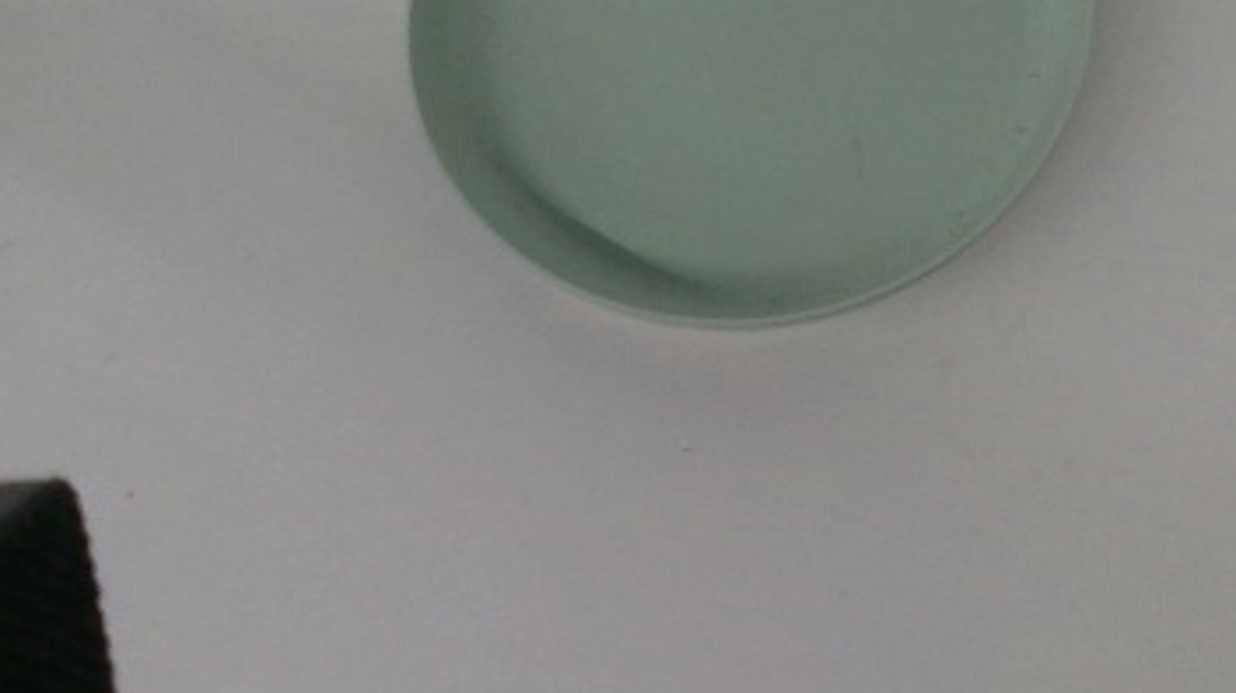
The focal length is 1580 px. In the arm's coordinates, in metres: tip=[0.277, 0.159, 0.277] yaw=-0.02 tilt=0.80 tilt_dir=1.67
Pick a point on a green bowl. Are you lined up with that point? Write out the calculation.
Green bowl: at (754, 12)
Spot straight below the gripper: below the picture
Offset right in the picture ≈ -0.013 m
Offset up in the picture ≈ 0.211 m
Picture right, in the arm's axes = (cos(yaw), sin(yaw)) = (cos(-0.02), sin(-0.02)) = (1.000, -0.020)
Picture up, in the arm's axes = (-sin(yaw), cos(yaw)) = (0.020, 1.000)
Move = offset right × picture right + offset up × picture up = -0.013 × (1.000, -0.020) + 0.211 × (0.020, 1.000) = (-0.009, 0.211) m
Goal = tip + move = (0.277, 0.159) + (-0.009, 0.211) = (0.268, 0.370) m
Length of the move = √((-0.009)² + 0.211²) = 0.211 m
Lined up (within 0.02 m)? 0.211 ≥ 0.02, so no
